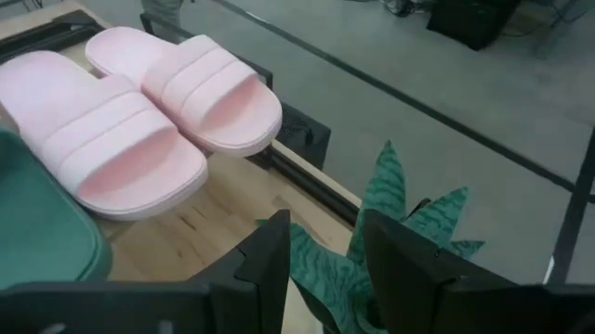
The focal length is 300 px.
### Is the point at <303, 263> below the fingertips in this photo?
Yes.

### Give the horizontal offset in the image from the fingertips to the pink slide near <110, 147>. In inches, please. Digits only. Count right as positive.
-6.1

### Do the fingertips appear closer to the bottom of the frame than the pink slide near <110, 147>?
Yes.

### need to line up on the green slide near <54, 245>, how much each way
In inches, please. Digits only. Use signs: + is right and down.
-6.9, 2.5

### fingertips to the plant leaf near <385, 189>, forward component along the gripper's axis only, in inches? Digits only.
4.8

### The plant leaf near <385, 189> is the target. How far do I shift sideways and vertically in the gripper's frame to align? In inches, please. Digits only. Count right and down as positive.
2.3, 1.7

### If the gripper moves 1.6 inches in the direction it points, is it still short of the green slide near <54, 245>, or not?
Yes.

